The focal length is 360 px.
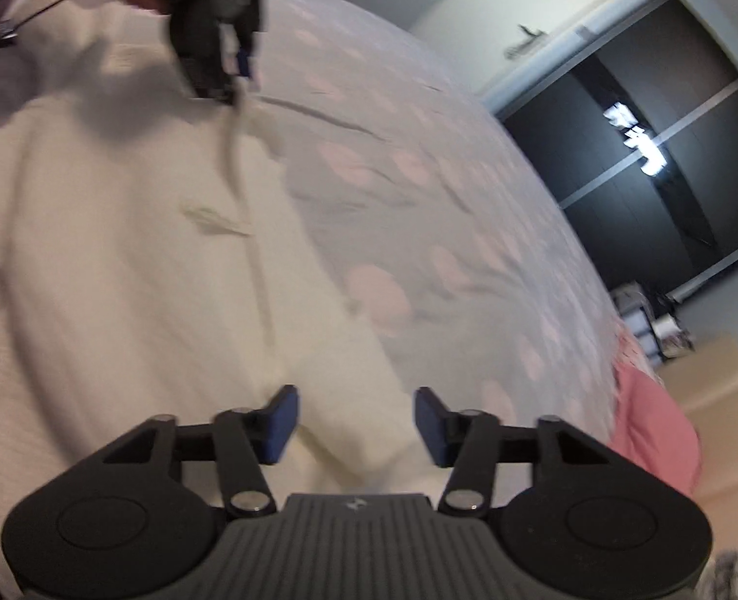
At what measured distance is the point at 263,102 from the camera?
13.84 inches

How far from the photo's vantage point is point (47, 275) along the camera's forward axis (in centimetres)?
14.8

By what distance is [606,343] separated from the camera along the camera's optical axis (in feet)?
2.981

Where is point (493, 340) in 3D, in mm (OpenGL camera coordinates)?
(155, -51, -436)

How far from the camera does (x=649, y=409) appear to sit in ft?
2.191

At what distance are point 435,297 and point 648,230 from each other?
2231 millimetres

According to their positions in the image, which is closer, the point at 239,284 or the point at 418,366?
the point at 239,284

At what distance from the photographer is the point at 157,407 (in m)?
0.166

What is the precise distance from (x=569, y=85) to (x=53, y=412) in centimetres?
266.3

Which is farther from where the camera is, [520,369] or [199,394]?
[520,369]

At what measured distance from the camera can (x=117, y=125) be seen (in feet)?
0.714

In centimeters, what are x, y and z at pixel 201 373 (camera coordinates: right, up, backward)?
(-9.7, -4.2, -19.2)

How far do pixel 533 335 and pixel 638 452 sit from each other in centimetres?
41.6

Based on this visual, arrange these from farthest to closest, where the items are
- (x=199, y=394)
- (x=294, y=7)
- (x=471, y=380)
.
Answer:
(x=294, y=7), (x=471, y=380), (x=199, y=394)

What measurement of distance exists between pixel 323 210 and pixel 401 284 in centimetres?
10.4

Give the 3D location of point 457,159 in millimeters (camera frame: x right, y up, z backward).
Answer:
(178, 282, -681)

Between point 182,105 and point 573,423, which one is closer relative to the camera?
point 182,105

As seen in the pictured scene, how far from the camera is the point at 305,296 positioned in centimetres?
26.1

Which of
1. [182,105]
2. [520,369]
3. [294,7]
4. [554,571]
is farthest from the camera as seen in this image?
[294,7]

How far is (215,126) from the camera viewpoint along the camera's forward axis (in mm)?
285

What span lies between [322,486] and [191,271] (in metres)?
0.159

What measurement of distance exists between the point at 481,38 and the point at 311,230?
2534mm

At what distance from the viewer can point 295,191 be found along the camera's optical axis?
12.56 inches
